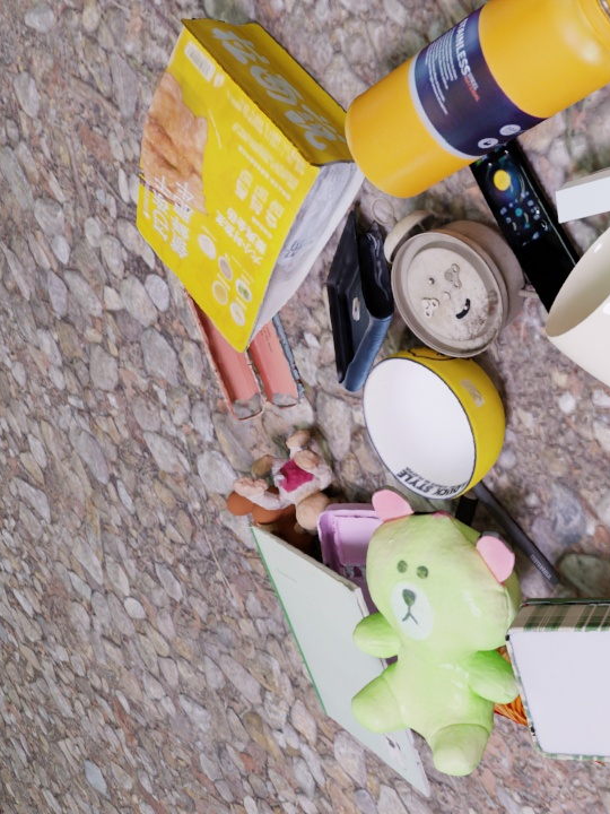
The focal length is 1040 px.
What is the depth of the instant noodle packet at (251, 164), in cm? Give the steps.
Edges: (186, 19), (245, 349)
Physical span across the view ~ 26.9 cm
Apparent span = sqrt((245 - 186)**2 + (349 - 19)**2) = 335 px
Distance = focal length * physical span / apparent span = 1040 * 26.9 / 335 = 83.5 cm
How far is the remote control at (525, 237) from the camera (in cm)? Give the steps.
Edges: (491, 151), (563, 284)
Physical span across the view ~ 10.1 cm
Apparent span = sqrt((563 - 491)**2 + (284 - 151)**2) = 151 px
Distance = focal length * physical span / apparent span = 1040 * 10.1 / 151 = 69.6 cm
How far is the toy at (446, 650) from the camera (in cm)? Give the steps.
Edges: (472, 528), (439, 771)
Physical span across the view ~ 19.3 cm
Apparent span = sqrt((472 - 439)**2 + (771 - 528)**2) = 245 px
Distance = focal length * physical span / apparent span = 1040 * 19.3 / 245 = 81.9 cm
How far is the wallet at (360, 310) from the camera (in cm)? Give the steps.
Edges: (348, 214), (367, 376)
Physical span across the view ~ 12.6 cm
Apparent span = sqrt((367 - 348)**2 + (376 - 214)**2) = 163 px
Distance = focal length * physical span / apparent span = 1040 * 12.6 / 163 = 80.4 cm
